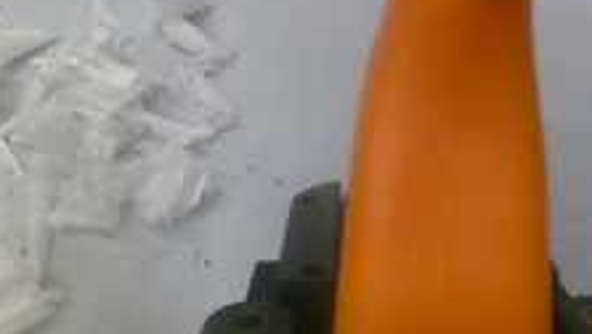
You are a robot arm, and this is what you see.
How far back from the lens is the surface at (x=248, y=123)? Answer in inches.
7.2 inches
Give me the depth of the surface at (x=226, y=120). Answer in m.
0.184 meters
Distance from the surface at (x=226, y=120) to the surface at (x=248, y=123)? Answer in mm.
7 millimeters
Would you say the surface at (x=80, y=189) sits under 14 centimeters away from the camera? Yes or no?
no
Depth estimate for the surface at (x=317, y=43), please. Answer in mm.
192 millimeters
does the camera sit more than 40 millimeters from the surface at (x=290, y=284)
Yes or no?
yes
